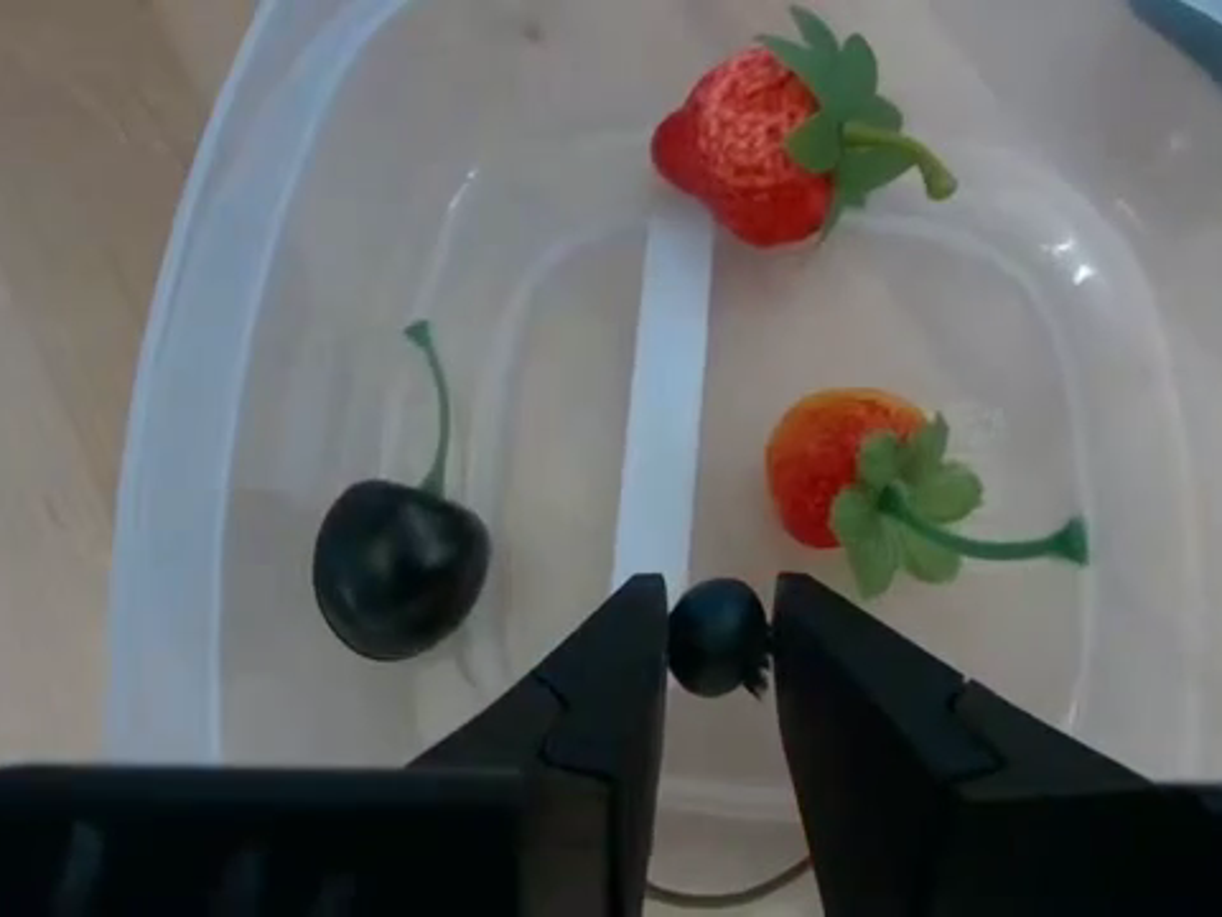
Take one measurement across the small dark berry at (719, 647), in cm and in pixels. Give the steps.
True span ≈ 1.4 cm
Opposite edges: (719, 579), (719, 696)
Span in the image = 696 − 579 = 117 px
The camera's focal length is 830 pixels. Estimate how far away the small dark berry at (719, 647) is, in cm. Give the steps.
Distance from the camera = focal length × true span / span in the image = 830 × 1.4 / 117 = 9.9 cm
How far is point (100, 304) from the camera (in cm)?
14.5
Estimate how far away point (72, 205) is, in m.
0.150
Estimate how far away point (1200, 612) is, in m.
0.134
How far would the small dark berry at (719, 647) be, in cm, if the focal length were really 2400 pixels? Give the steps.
Distance from the camera = focal length × true span / span in the image = 2400 × 1.4 / 117 = 28.7 cm
